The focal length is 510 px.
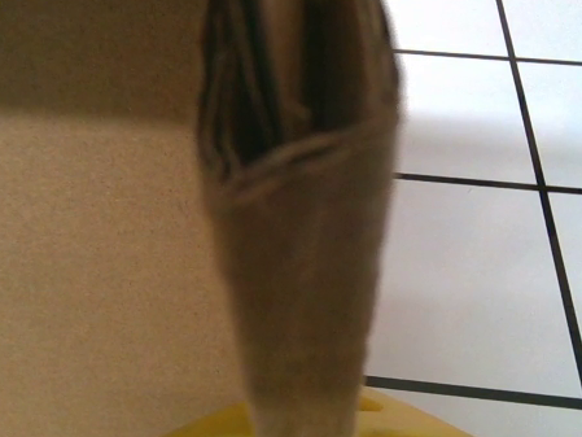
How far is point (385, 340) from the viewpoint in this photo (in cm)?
18.9

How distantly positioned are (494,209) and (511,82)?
95 mm

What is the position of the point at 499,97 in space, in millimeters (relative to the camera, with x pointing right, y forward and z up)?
(112, 273, 65)

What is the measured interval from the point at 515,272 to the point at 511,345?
0.033m

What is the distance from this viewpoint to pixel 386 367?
18.3cm

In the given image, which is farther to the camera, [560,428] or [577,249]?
[577,249]

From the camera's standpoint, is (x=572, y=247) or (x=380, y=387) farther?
(x=572, y=247)

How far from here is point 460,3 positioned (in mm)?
332

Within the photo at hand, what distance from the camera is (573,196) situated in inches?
9.06

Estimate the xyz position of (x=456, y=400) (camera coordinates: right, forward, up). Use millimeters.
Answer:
(57, 175, -63)

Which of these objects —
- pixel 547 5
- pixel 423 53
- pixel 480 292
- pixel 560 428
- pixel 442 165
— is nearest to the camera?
pixel 560 428

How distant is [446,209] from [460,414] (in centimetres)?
9.0

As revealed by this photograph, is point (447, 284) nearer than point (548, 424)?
No

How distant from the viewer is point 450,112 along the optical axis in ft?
0.876

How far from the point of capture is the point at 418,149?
25.0cm

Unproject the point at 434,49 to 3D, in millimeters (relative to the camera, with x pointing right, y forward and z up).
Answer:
(85, 301, 99)

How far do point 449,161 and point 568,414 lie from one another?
121 millimetres

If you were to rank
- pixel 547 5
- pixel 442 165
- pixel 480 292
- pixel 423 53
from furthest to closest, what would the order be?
pixel 547 5 → pixel 423 53 → pixel 442 165 → pixel 480 292

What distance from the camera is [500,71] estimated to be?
28.7cm

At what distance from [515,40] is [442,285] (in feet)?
0.604

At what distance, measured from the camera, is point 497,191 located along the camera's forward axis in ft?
0.765

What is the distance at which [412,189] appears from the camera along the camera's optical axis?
0.234 m

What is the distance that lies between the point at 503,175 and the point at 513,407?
0.110 m
